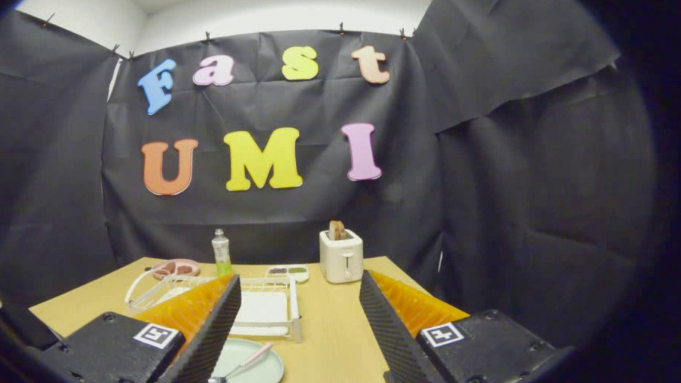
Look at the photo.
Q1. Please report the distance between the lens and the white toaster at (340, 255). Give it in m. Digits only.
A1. 0.748

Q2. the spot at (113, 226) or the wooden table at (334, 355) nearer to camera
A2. wooden table at (334, 355)

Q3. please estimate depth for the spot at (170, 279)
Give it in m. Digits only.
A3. 0.566

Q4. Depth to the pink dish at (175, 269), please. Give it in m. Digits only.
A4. 0.749

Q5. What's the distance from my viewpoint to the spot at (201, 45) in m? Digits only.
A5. 0.970

